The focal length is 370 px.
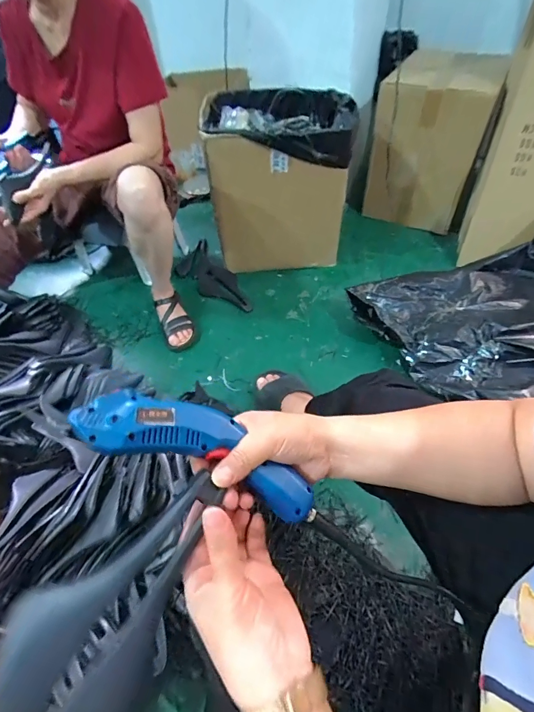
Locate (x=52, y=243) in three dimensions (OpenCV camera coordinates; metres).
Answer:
(-0.617, -0.325, 1.063)

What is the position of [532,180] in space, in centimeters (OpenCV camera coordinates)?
(72.0, -47.7, 100.2)

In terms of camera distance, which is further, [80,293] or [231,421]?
[80,293]

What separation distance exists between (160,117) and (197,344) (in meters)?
0.546

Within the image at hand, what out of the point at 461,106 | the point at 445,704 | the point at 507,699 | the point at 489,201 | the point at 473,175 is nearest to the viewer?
the point at 507,699

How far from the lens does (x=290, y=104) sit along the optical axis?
45.74 inches

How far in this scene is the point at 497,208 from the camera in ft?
3.485

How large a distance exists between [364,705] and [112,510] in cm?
46.9

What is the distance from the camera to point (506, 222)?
1066 mm

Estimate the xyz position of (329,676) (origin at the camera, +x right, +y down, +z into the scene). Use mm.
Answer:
(95, 485, 559)

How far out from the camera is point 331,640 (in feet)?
1.925

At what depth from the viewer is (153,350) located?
993 mm

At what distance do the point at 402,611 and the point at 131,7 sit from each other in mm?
1210

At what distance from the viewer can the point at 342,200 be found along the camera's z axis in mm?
1040

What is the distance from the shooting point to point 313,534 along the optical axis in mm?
696

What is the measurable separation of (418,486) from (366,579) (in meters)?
0.411

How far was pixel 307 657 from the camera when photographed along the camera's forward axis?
0.254 meters

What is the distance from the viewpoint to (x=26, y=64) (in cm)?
79.6

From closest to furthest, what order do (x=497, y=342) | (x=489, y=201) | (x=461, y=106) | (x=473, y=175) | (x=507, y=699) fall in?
(x=507, y=699), (x=497, y=342), (x=461, y=106), (x=489, y=201), (x=473, y=175)

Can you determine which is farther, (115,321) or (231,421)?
(115,321)

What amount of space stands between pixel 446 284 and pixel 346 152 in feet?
1.414

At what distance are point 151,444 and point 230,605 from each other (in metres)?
0.124
